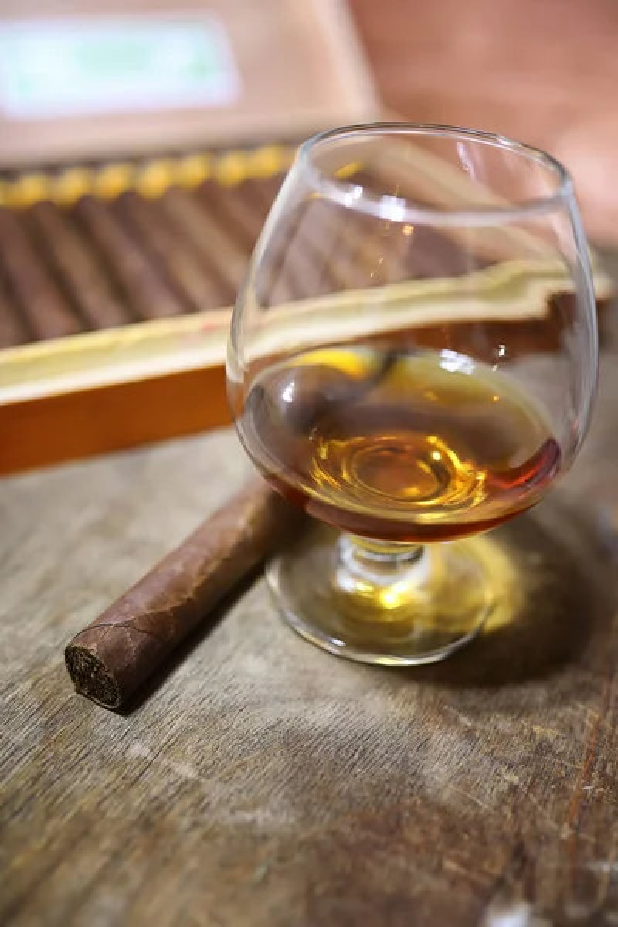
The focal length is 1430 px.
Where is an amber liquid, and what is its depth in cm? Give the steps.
Pixel: (397, 441)
Edges: (243, 419), (558, 465)
Size in the image = sqrt((558 - 243)^2 + (465 - 419)^2) = 318 px
Actual size: about 8.0 cm
Distance = focal length * actual size / size in the image = 1430 * 8.0 / 318 = 36.0 cm
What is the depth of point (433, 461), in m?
0.365
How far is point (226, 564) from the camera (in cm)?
34.9
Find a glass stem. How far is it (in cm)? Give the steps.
Pixel: (379, 564)
Edges: (337, 564), (428, 563)
Size in the image = sqrt((428 - 337)^2 + (564 - 563)^2) = 91 px
Actual size: about 2.3 cm
Distance = focal length * actual size / size in the image = 1430 * 2.3 / 91 = 36.1 cm
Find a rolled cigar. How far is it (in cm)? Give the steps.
Pixel: (176, 595)
Edges: (78, 691), (278, 496)
Size in the image = sqrt((278 - 78)^2 + (691 - 496)^2) = 279 px
Actual size: about 6.5 cm
Distance = focal length * actual size / size in the image = 1430 * 6.5 / 279 = 33.3 cm
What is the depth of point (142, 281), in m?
0.446
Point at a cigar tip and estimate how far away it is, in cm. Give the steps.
Pixel: (91, 677)
Edges: (67, 648), (118, 706)
Size in the image = sqrt((118 - 67)^2 + (706 - 648)^2) = 77 px
Actual size: about 1.7 cm
Distance = focal length * actual size / size in the image = 1430 * 1.7 / 77 = 31.6 cm
